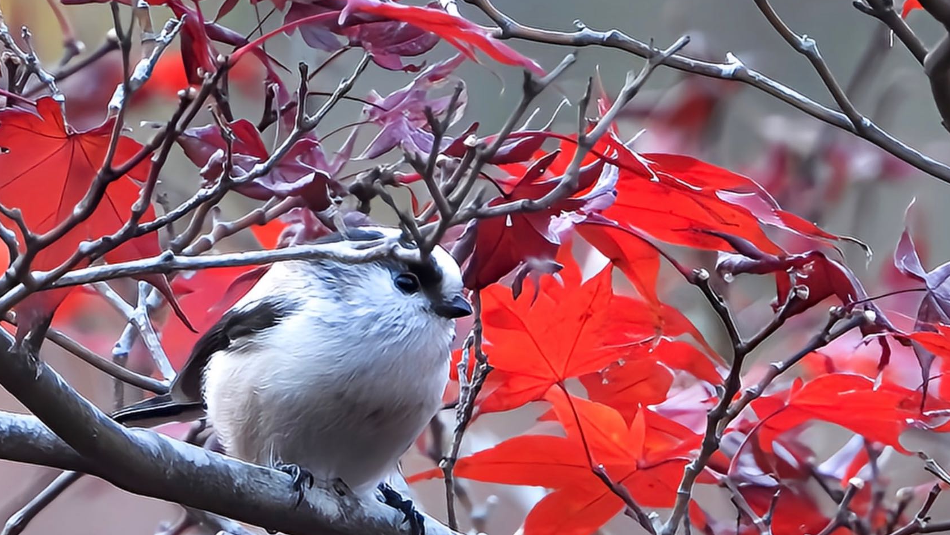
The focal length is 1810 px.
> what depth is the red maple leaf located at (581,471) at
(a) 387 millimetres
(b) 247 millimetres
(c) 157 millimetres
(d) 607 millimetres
a
